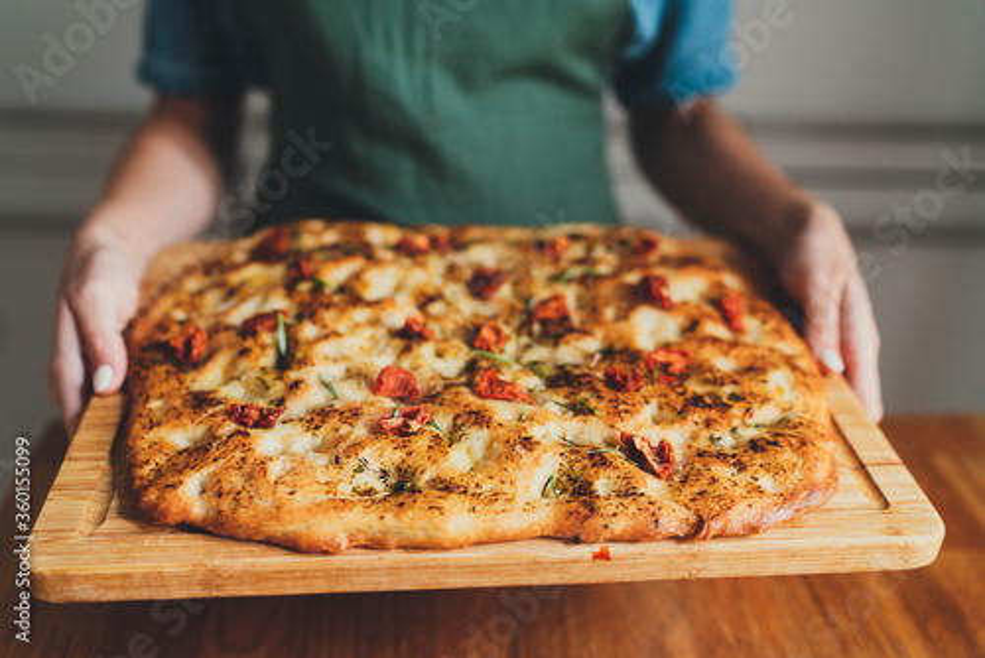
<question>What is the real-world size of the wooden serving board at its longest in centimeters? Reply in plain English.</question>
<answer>Roughly 39.8cm at its longest.</answer>
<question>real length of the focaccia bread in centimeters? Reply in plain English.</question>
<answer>Around 34.1cm long.</answer>
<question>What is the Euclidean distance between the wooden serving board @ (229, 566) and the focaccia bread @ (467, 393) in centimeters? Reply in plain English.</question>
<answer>My estimate is 14.7cm.</answer>
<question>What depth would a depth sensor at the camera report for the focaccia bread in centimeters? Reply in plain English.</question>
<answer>It's roughly 64.9cm from the lens.</answer>
